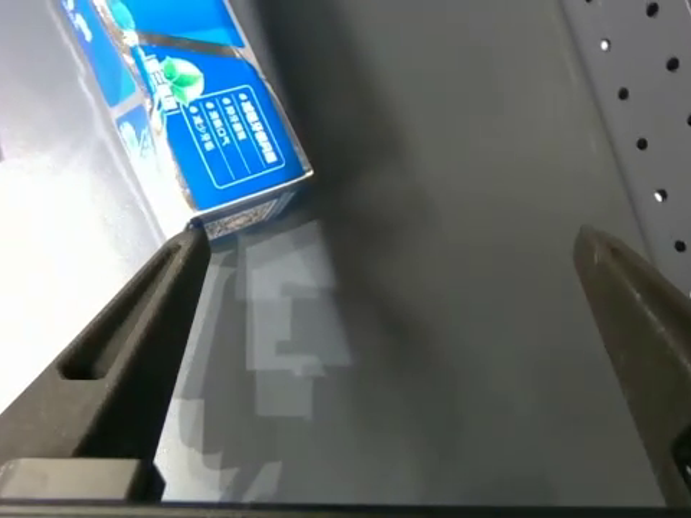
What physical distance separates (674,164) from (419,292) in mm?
134

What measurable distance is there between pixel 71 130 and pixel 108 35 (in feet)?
0.135

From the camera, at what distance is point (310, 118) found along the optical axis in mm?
192

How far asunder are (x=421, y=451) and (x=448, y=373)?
0.104 ft

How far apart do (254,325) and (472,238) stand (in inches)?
4.03

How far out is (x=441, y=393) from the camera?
7.46 inches

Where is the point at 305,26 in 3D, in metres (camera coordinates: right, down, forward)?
(-0.017, -0.098, 0.202)

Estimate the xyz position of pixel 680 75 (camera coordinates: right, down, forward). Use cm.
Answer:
(14.5, -8.0, 20.7)

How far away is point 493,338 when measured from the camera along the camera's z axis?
20.3 cm

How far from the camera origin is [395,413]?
18.1 centimetres

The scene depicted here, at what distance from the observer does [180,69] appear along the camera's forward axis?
133mm

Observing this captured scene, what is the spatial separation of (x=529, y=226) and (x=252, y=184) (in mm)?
140

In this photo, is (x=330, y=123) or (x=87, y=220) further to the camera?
(x=330, y=123)

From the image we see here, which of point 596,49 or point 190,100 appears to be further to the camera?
point 596,49

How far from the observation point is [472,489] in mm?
186

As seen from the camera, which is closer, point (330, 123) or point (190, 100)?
point (190, 100)

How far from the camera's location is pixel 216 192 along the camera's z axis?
0.130 meters

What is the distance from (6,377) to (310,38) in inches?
6.47

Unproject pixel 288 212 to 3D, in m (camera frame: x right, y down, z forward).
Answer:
(-0.022, -0.017, 0.179)

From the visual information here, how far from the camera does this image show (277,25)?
7.77 inches

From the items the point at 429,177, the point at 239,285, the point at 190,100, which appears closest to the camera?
the point at 190,100

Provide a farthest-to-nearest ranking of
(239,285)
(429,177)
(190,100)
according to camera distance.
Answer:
(429,177)
(239,285)
(190,100)

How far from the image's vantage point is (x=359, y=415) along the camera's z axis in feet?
0.577
